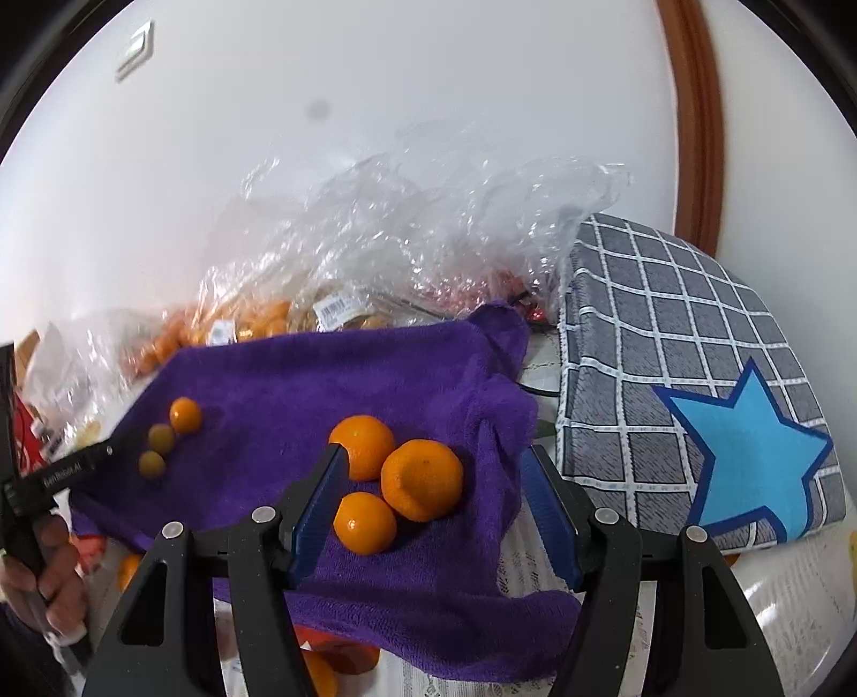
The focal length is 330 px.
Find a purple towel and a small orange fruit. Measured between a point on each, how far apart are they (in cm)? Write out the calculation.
Purple towel: pixel (429, 400), depth ≈ 22.9 cm
Small orange fruit: pixel (423, 475), depth ≈ 14.9 cm
Gap across the image ≈ 2.7 cm
Depth gap = 22.9 - 14.9 = 8.0 cm
Total distance = √(gap across the image² + depth gap²) = √(2.7² + 8.0²) = 8.4 cm
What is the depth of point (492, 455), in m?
0.155
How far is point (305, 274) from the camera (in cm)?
34.7
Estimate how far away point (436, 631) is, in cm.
9.0
